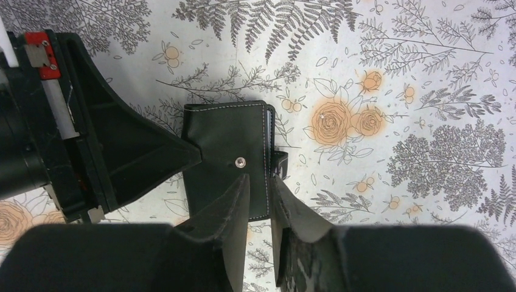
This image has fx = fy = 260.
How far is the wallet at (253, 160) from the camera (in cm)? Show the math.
Physical size ≈ 7.8 cm
Edge pixels: (199, 163), (287, 159)
Size in the image = √((287 - 199)² + (163 - 159)²) = 88 px
Depth = focal length × physical size / size in the image = 260 × 7.8 / 88 = 23.0 cm
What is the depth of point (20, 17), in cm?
18.5
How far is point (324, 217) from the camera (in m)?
0.27
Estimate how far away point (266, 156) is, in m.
0.23
